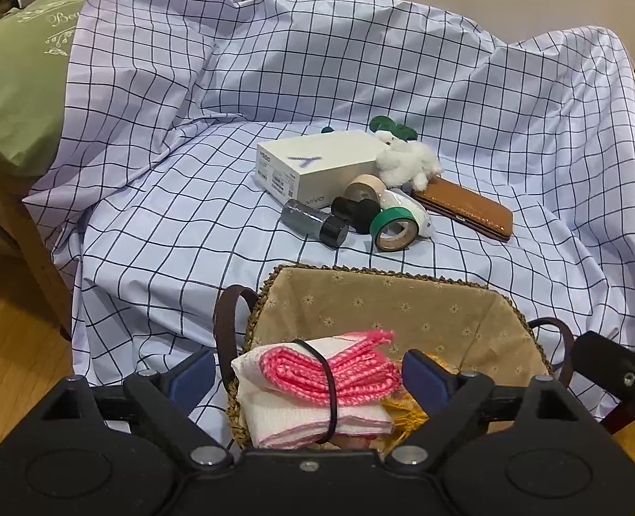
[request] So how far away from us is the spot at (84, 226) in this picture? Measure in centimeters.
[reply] About 37.0 cm from the camera.
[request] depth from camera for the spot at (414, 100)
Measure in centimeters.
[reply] 57.0 cm, roughly.
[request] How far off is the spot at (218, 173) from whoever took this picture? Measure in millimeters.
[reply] Approximately 442 mm.
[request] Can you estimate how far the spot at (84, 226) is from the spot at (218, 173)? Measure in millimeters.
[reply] roughly 198 mm
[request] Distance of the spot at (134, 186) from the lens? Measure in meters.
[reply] I'd say 0.400 m.
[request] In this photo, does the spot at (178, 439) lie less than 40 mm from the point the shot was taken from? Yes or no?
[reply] No
